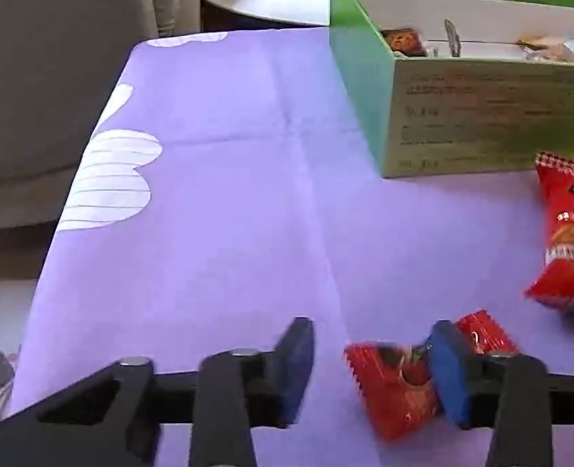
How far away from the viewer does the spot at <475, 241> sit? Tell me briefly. The camera is 22.8 cm from the spot at <475, 241>.
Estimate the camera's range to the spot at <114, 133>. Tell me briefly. Around 30.8 cm.
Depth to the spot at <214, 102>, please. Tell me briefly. Roughly 33.5 cm.
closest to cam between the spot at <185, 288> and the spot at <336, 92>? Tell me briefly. Should be the spot at <185, 288>.
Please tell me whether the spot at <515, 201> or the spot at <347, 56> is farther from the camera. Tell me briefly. The spot at <347, 56> is farther.
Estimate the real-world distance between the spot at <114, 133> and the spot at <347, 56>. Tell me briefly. Approximately 16.4 cm.
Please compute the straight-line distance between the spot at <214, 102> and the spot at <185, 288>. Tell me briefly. It comes to 16.6 cm.
